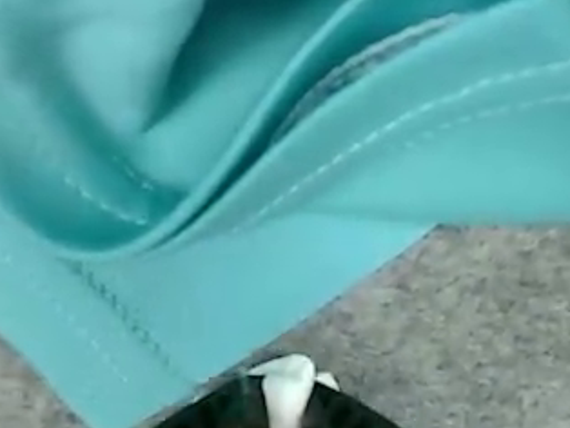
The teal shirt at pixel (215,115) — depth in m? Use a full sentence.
The teal shirt at pixel (215,115) appears at a camera distance of 0.109 m.
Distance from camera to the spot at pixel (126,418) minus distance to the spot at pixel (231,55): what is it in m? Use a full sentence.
The extra depth of the spot at pixel (126,418) over the spot at pixel (231,55) is 0.025 m.
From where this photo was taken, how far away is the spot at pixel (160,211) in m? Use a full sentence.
The spot at pixel (160,211) appears at a camera distance of 0.110 m.
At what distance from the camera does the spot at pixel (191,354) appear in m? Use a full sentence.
The spot at pixel (191,354) has a depth from the camera of 0.126 m.
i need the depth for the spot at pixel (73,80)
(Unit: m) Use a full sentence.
From where the picture was taken, the spot at pixel (73,80) is about 0.093 m away.
